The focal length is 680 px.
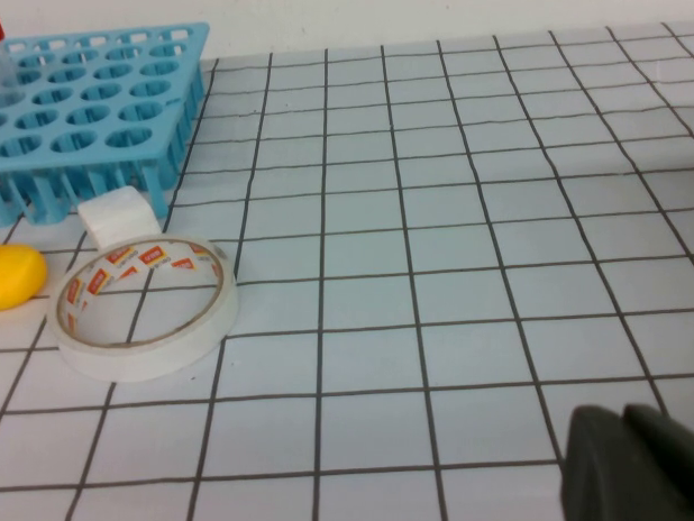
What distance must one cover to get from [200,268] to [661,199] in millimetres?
248

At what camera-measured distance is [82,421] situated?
0.906 feet

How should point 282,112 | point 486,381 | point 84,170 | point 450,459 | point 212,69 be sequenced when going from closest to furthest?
point 450,459
point 486,381
point 84,170
point 282,112
point 212,69

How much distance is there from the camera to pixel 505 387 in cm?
28.0

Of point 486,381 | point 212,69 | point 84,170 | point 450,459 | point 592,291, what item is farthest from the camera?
point 212,69

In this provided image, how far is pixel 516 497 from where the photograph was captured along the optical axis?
0.24 meters

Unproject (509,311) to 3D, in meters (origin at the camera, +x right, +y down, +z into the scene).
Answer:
(0.074, 0.024, 0.312)

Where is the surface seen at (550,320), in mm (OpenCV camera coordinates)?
(92, 27, 307)

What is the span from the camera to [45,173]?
36.2cm

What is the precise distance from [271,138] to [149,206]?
0.332 feet

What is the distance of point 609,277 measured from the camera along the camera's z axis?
326mm

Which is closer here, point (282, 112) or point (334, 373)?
point (334, 373)

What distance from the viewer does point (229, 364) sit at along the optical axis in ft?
0.97

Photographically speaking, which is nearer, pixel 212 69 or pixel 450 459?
pixel 450 459

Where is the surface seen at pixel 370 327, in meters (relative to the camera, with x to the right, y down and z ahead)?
(0.011, 0.031, 0.310)

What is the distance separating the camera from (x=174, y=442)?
267 mm

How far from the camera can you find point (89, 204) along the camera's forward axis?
349 mm

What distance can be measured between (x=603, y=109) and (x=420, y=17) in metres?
0.17

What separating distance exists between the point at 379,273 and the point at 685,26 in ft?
1.21

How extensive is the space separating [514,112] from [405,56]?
0.12 metres

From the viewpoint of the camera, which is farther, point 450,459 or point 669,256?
point 669,256

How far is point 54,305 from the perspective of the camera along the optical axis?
30.8 centimetres

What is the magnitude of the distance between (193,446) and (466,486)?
0.345 feet
